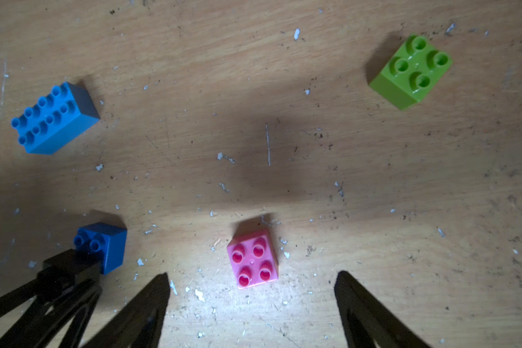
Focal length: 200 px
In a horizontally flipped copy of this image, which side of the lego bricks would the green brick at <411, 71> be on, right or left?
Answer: left
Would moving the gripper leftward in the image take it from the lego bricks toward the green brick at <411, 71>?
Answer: no
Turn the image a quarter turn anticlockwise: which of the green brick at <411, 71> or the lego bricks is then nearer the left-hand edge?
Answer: the green brick
